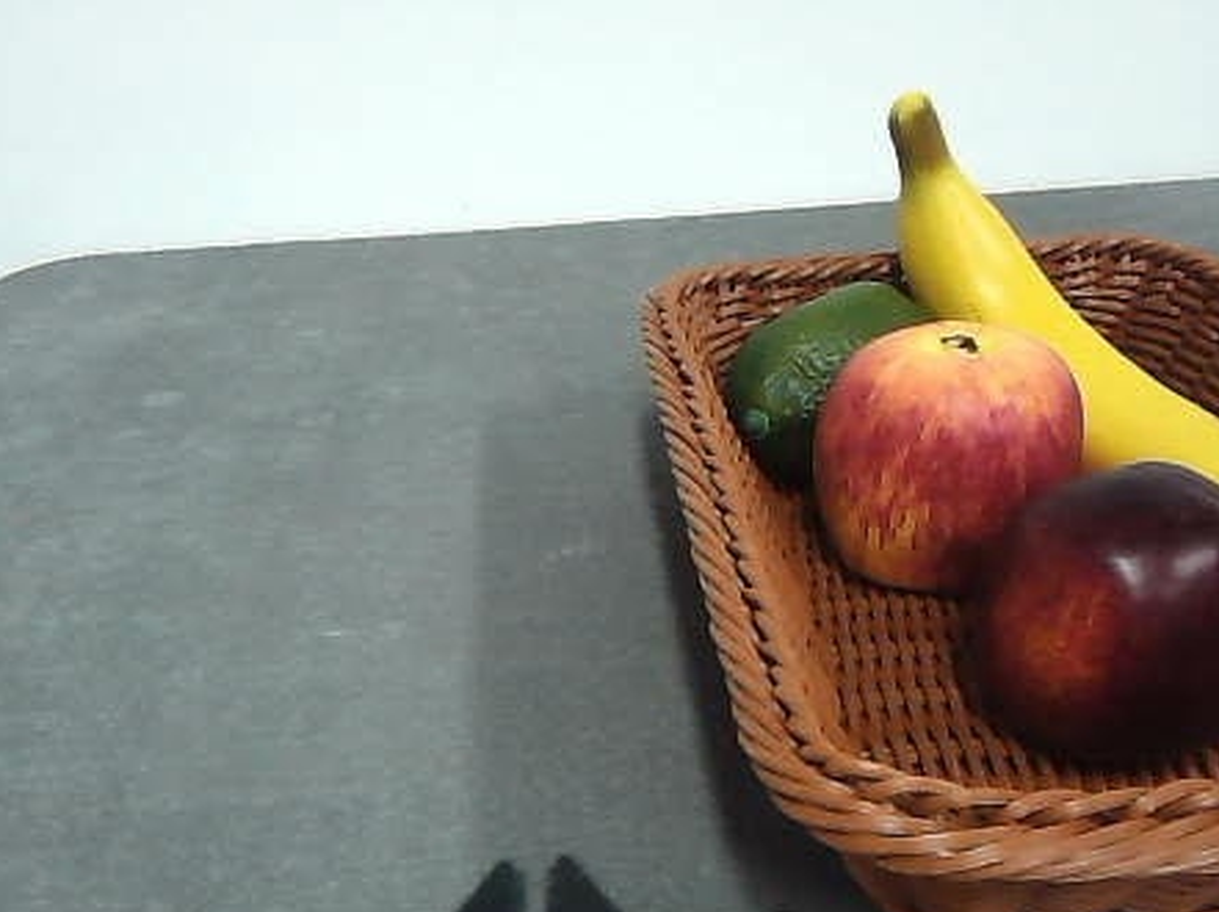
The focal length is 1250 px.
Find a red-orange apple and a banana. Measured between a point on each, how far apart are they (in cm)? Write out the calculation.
Red-orange apple: pixel (949, 421), depth ≈ 31.6 cm
Banana: pixel (968, 263), depth ≈ 39.4 cm
Difference across the image ≈ 6.8 cm
Depth difference = 39.4 - 31.6 = 7.8 cm
Distance = √(difference across the image² + depth difference²) = √(6.8² + 7.8²) = 10.3 cm
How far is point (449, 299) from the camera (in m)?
0.616
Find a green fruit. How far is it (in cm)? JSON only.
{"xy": [783, 371], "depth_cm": 38.5}
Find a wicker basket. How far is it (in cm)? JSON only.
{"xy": [993, 849], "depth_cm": 20.5}
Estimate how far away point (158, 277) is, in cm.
66.7
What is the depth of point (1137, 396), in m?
0.357
